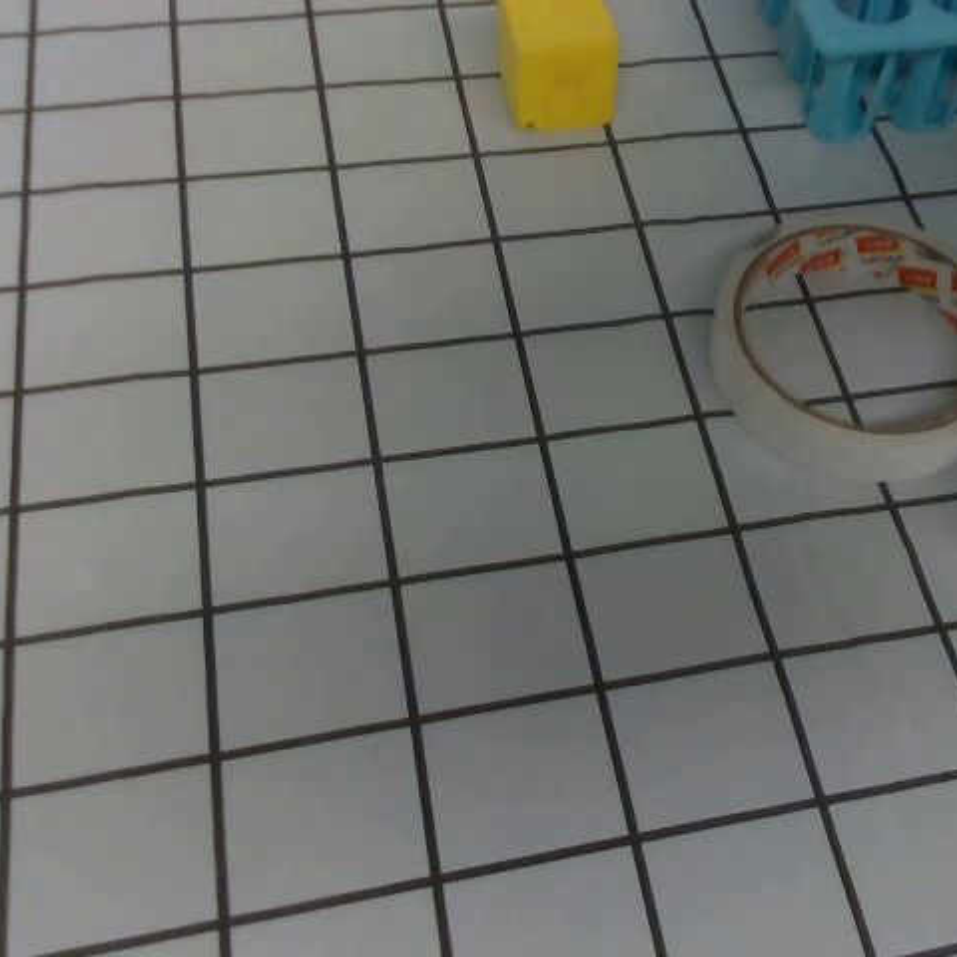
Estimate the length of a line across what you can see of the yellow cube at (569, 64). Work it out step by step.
Real size ≈ 4.3 cm
Edge pixels: (501, 64), (617, 64)
Apparent size = 617 - 501 = 116 px
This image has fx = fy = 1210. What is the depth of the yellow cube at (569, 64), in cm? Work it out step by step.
Depth = focal length × real size / apparent size = 1210 × 4.3 / 116 = 44.9 cm
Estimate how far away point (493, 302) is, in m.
0.406
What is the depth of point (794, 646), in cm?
34.4
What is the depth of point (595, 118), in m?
0.455
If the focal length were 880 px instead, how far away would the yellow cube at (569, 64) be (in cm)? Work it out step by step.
Depth = focal length × real size / apparent size = 880 × 4.3 / 116 = 32.6 cm
